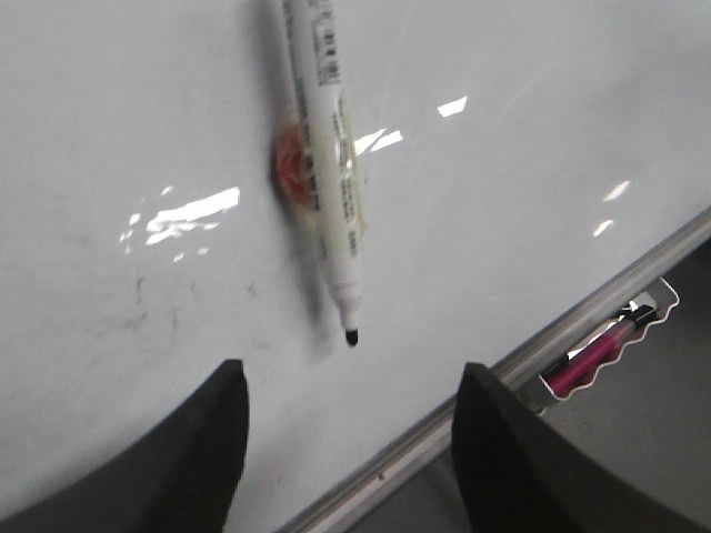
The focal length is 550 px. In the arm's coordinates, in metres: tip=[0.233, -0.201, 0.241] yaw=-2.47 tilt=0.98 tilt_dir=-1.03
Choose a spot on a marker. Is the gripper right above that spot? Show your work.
Marker: at (329, 152)
Where the gripper would land: (291, 495)
Error right in the image: about -0.007 m, after correcting for the viewing angle (in raw pixels, the point is right of the landing spot)
Error up in the image: about 0.082 m
Image right, in the arm's axes = (cos(yaw), sin(yaw)) = (cos(-2.47), sin(-2.47)) = (-0.783, -0.622)
Image up, in the arm's axes = (-sin(yaw), cos(yaw)) = (0.622, -0.783)
Move = error right * image right + error up * image up = -0.007 * (-0.783, -0.622) + 0.082 * (0.622, -0.783) = (0.056, -0.060) m
Goal = tip + move = (0.233, -0.201) + (0.056, -0.060) = (0.289, -0.261) m
Distance to move = sqrt(0.056^2 + (-0.060)^2) = 0.082 m
Lined up (within 0.02 m)? 0.082 >= 0.02, so no
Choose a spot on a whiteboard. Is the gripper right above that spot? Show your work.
Whiteboard: at (534, 133)
Where the gripper would land: (291, 495)
Error right in the image: about 0.096 m
Error up in the image: about 0.153 m
Image right, in the arm's axes = (cos(yaw), sin(yaw)) = (cos(-2.47), sin(-2.47)) = (-0.783, -0.622)
Image up, in the arm's axes = (-sin(yaw), cos(yaw)) = (0.622, -0.783)
Move = error right * image right + error up * image up = 0.096 * (-0.783, -0.622) + 0.153 * (0.622, -0.783) = (0.020, -0.180) m
Goal = tip + move = (0.233, -0.201) + (0.020, -0.180) = (0.253, -0.381) m
Distance to move = sqrt(0.020^2 + (-0.180)^2) = 0.181 m
Lined up (within 0.02 m)? 0.181 >= 0.02, so no
